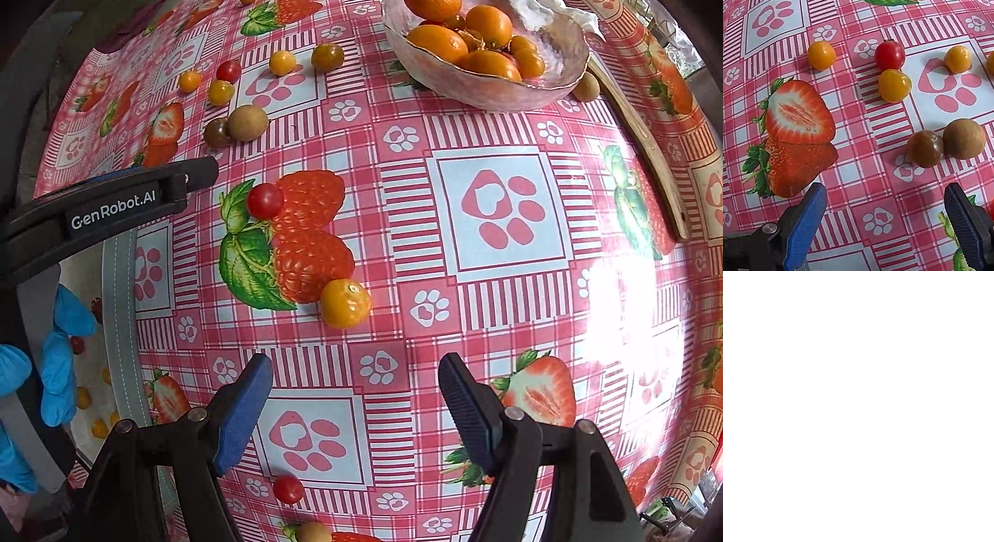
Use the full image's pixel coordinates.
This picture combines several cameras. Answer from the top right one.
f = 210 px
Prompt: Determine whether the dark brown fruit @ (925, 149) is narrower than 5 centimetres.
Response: Yes

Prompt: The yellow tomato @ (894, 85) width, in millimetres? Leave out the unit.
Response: 22

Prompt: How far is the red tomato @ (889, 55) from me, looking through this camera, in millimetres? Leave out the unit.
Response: 136

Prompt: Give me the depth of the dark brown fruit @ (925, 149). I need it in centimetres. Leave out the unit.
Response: 12.0

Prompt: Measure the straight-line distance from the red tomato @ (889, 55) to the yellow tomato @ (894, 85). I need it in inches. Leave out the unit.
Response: 0.9

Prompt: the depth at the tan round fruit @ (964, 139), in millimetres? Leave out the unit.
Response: 116

